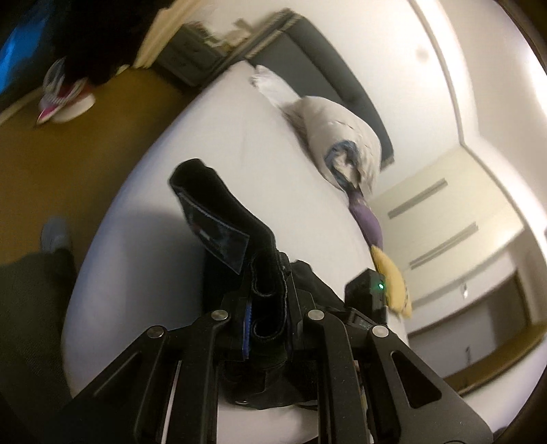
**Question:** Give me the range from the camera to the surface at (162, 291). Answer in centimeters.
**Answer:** It's 23 cm away.

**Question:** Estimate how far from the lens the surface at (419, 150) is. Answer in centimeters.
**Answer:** Around 205 cm.

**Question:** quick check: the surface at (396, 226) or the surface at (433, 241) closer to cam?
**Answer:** Pretty sure it's the surface at (433, 241).

